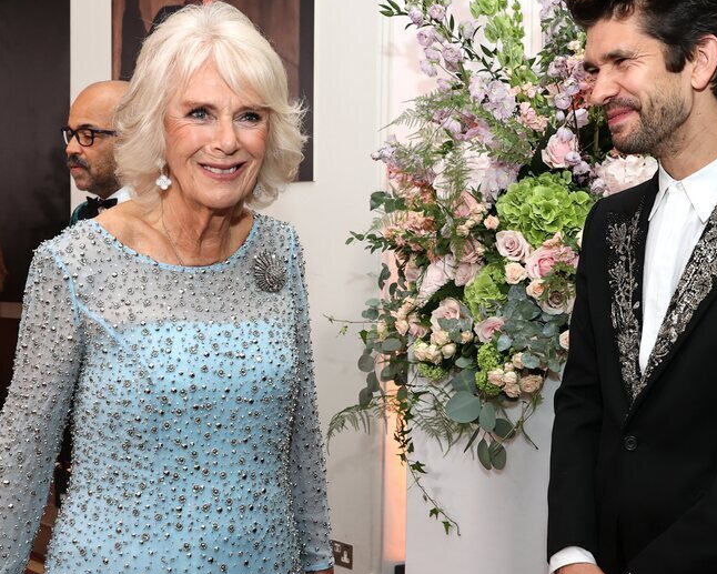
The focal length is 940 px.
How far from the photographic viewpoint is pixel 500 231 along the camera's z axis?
211 centimetres

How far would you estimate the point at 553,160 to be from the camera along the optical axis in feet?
6.94

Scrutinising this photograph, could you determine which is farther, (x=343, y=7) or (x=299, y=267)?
(x=343, y=7)

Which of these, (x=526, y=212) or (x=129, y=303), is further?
(x=526, y=212)

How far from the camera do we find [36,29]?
5912 mm

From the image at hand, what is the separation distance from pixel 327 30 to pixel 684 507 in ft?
9.53

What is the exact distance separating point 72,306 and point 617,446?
99 cm

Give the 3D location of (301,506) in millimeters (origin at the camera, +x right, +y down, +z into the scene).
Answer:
(-114, 441, 1880)

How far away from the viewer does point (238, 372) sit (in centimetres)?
166

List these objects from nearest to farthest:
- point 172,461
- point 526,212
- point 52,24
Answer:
point 172,461, point 526,212, point 52,24

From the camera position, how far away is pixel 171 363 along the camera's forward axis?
63.4 inches

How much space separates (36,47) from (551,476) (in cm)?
502

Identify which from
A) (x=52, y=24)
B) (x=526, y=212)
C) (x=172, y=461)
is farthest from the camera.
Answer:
(x=52, y=24)

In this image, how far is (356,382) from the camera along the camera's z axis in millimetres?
3941

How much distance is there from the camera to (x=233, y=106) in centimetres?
168

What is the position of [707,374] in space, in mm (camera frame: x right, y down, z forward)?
(592, 148, 1557)

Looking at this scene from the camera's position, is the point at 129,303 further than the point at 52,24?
No

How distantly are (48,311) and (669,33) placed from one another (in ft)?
3.86

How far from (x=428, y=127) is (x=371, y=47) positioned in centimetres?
159

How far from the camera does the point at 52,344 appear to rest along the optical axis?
62.5 inches

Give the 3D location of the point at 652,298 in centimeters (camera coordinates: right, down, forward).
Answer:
(54, 2, 170)

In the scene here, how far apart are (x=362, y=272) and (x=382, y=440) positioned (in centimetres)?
70

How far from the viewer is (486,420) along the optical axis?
7.11ft
